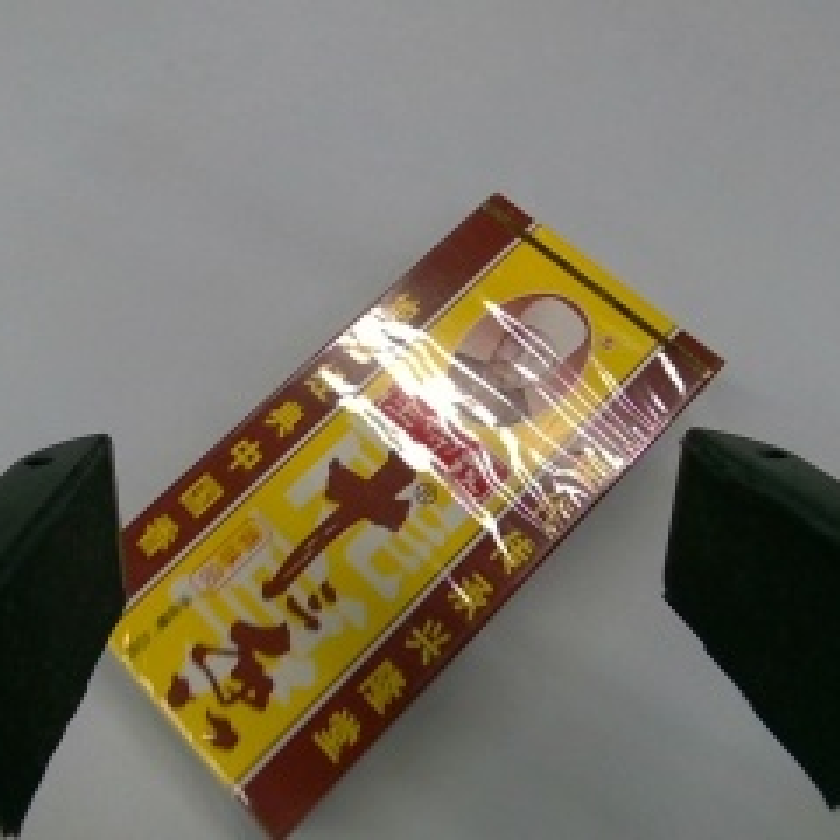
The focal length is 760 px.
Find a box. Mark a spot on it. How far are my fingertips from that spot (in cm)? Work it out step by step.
Where the fingertips would meet: pixel (391, 463), depth ~ 11.2 cm
Box: pixel (341, 544), depth ~ 14.3 cm
Ahead = object depth - fingertip depth = 14.3 - 11.2 = 3.1 cm
Right of the fingertips ~ -0.7 cm
Down from the fingertips ~ 1.7 cm
Distance = sqrt(ahead**2 + right**2 + down**2) = sqrt(3.1**2 + (-0.7)**2 + 1.7**2) = 3.6 cm
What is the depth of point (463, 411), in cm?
15.0
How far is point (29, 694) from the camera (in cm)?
7.1
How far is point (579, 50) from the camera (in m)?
0.203
